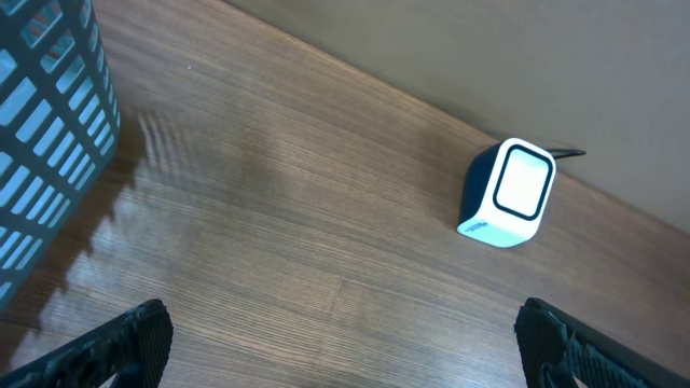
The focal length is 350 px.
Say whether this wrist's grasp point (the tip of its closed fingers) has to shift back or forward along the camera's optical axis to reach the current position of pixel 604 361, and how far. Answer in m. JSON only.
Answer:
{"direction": "back", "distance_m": 0.031}

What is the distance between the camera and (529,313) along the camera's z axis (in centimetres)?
9.0

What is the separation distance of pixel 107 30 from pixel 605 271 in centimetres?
75.8

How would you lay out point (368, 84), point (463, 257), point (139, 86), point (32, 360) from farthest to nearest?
point (368, 84) → point (463, 257) → point (139, 86) → point (32, 360)

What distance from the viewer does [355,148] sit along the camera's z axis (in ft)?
1.503

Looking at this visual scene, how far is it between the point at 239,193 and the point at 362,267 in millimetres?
166

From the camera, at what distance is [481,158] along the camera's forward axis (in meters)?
0.469

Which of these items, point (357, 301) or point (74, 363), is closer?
point (74, 363)

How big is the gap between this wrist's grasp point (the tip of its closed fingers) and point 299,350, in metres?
0.305

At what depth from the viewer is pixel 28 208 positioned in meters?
0.237

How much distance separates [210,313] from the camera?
1.150 feet

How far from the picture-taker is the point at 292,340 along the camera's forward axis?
36.8 centimetres

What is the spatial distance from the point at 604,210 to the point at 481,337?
0.331 meters

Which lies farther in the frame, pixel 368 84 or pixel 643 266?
pixel 643 266

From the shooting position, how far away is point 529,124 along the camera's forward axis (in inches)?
19.70

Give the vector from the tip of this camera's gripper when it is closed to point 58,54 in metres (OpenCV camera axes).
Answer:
(-0.164, -0.115, 0.103)

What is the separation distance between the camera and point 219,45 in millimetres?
437

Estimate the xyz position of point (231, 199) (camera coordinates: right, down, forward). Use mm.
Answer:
(-128, 5, 389)

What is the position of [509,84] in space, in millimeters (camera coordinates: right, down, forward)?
(210, -143, 448)

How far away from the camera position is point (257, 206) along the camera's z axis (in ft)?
1.299

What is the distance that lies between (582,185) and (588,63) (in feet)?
0.857

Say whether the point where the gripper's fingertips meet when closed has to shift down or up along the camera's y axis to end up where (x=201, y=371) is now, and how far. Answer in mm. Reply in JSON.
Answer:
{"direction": "down", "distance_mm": 136}

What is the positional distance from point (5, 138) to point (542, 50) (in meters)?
0.472

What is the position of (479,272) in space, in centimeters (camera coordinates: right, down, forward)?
(17.7, 10.2, 46.5)

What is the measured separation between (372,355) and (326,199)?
0.185 m

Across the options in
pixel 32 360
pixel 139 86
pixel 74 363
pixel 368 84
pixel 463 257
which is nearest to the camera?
pixel 74 363

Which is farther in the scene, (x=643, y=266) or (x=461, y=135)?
(x=643, y=266)
